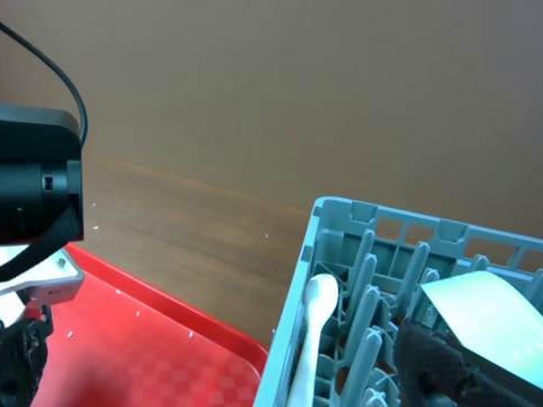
How far off is the white spoon at (315, 311) from the hand's fingertips?
~23.4 centimetres
